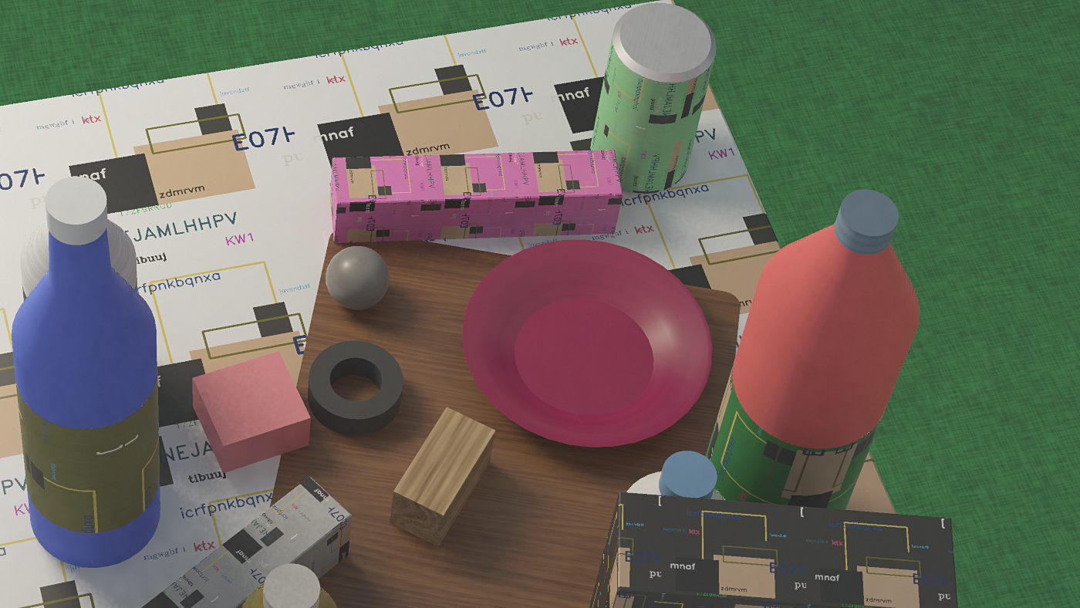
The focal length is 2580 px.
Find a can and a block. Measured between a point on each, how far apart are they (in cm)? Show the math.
Can: at (654, 94), depth: about 161.6 cm
Block: at (442, 476), depth: about 151.8 cm
Offset in the image plane: about 26.6 cm
Depth offset = 161.6 - 151.8 = 9.8 cm
Straight-line distance = sqrt(offset in the image plane^2 + depth offset^2) = sqrt(26.6^2 + 9.8^2) = 28.3 cm
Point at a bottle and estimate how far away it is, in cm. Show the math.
Pixel: (816, 363)
Edge pixels: (744, 328), (898, 375)
Size in pixels = sqrt((898 - 744)^2 + (375 - 328)^2) = 161 px
True size: about 8.5 cm
Depth = focal length * true size / size in pixels = 2580 * 8.5 / 161 = 136.2 cm
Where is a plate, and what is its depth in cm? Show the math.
Pixel: (587, 342)
Edge pixels: (465, 312), (708, 373)
Size in pixels = sqrt((708 - 465)^2 + (373 - 312)^2) = 251 px
True size: about 15.6 cm
Depth = focal length * true size / size in pixels = 2580 * 15.6 / 251 = 160.4 cm
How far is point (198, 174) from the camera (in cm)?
167.3
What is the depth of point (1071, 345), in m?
2.724
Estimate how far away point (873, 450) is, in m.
2.620
